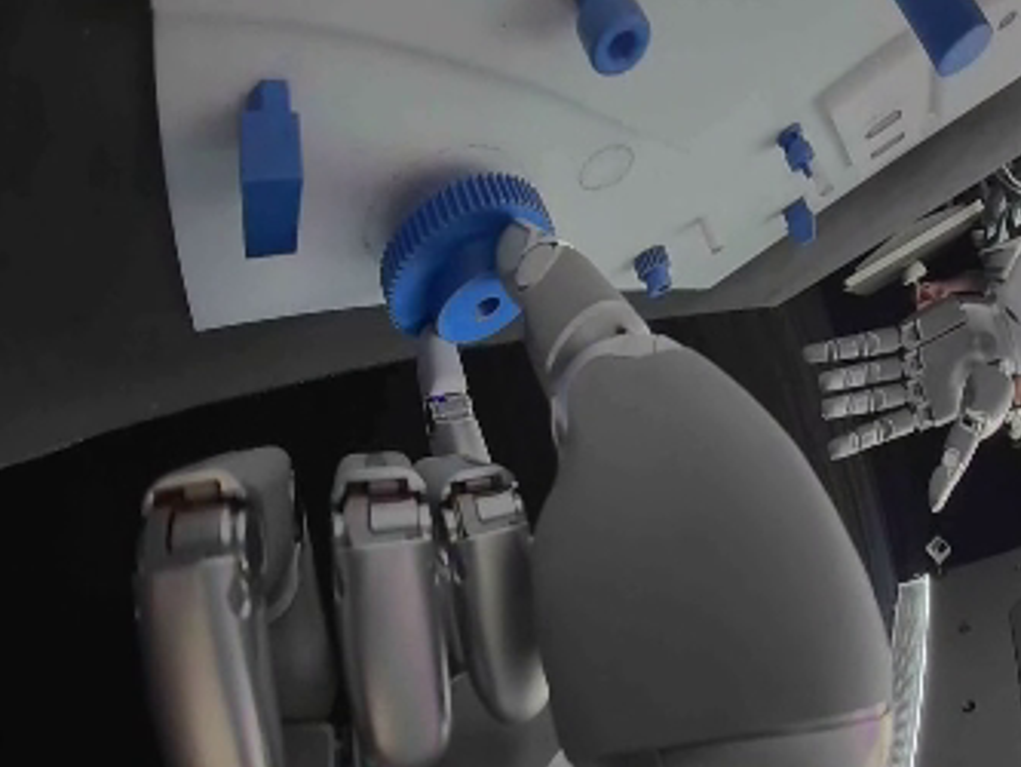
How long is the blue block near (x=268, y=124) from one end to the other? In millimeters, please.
The length of the blue block near (x=268, y=124) is about 31 millimeters.
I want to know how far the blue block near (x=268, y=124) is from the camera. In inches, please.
The range from the camera to the blue block near (x=268, y=124) is 2.5 inches.
